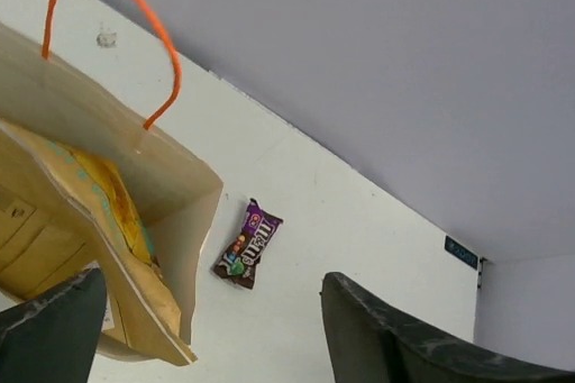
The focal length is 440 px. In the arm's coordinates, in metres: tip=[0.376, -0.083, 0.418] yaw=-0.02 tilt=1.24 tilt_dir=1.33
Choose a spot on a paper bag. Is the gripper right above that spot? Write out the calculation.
Paper bag: at (34, 81)
Spot straight below the gripper: (28, 335)
Gap right in the picture ~ -0.050 m
Gap up in the picture ~ 0.157 m
Picture right, in the arm's axes = (cos(yaw), sin(yaw)) = (cos(-0.02), sin(-0.02)) = (1.000, -0.020)
Picture up, in the arm's axes = (-sin(yaw), cos(yaw)) = (0.020, 1.000)
Move = gap right * picture right + gap up * picture up = -0.050 * (1.000, -0.020) + 0.157 * (0.020, 1.000) = (-0.047, 0.158) m
New position = tip + move = (0.376, -0.083) + (-0.047, 0.158) = (0.329, 0.075) m
Length of the move = sqrt((-0.047)**2 + 0.158**2) = 0.165 m
Lined up (within 0.02 m)? 0.165 >= 0.02, so no
